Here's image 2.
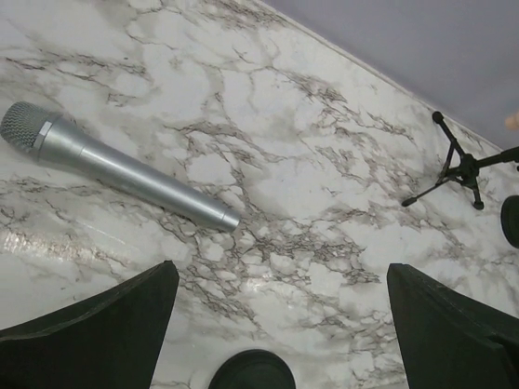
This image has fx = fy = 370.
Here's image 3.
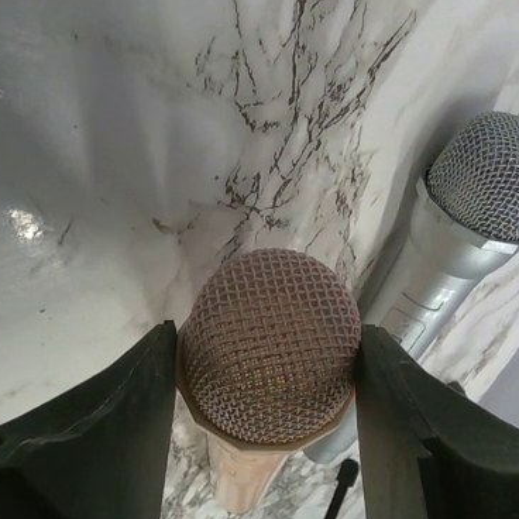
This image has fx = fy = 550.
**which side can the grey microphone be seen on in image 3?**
right

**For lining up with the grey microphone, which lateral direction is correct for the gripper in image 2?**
left

